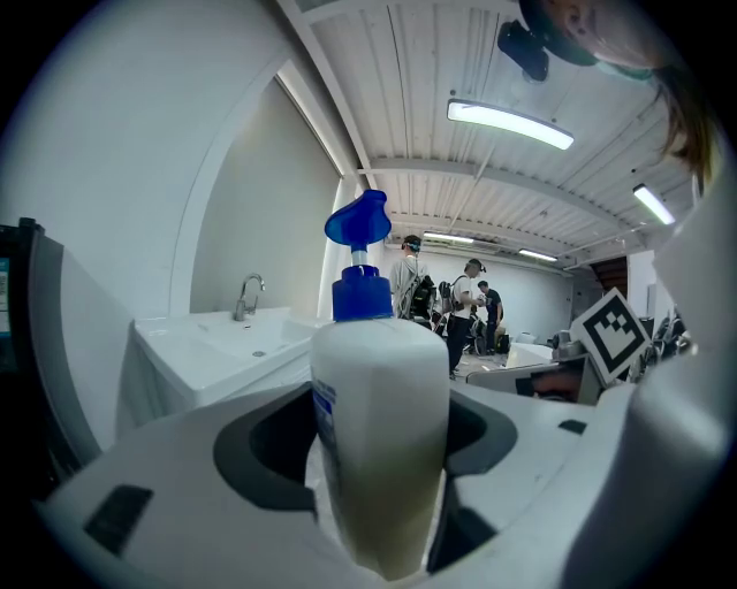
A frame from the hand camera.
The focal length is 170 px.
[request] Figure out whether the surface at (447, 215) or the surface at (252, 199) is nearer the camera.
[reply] surface at (252, 199)
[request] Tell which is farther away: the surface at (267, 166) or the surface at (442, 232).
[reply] surface at (442, 232)
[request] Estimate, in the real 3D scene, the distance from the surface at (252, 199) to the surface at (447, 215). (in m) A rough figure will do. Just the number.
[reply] 3.7
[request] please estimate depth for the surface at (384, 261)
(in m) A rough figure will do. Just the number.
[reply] 4.8
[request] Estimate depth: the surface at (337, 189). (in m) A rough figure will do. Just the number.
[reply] 2.1
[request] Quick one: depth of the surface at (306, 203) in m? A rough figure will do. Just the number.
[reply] 1.5
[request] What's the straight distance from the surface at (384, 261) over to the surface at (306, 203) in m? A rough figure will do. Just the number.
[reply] 3.4
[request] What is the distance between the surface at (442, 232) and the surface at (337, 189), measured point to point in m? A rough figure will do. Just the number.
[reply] 2.8
